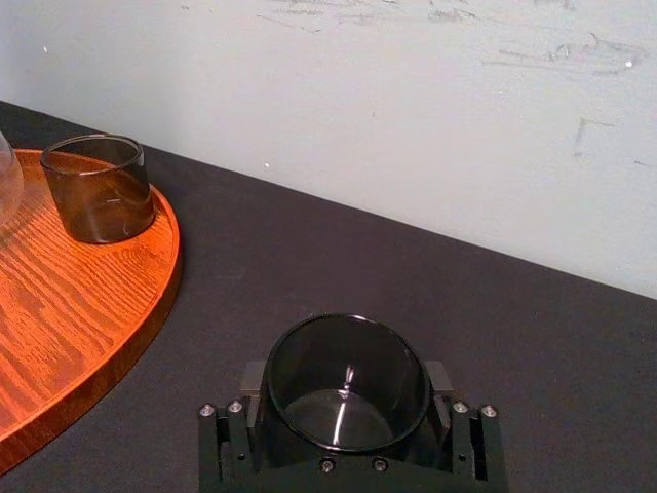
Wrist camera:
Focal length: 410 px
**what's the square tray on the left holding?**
tray is round, holds glass cups

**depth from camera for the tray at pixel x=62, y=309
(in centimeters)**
roughly 24.7cm

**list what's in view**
round wooden tray, cups, gripper, dark tabletop, scuffed wall

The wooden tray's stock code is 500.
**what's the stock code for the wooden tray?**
500

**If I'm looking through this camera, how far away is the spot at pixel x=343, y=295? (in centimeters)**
roughly 28.4cm

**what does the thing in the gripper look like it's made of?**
dark tinted glass or clear plastic

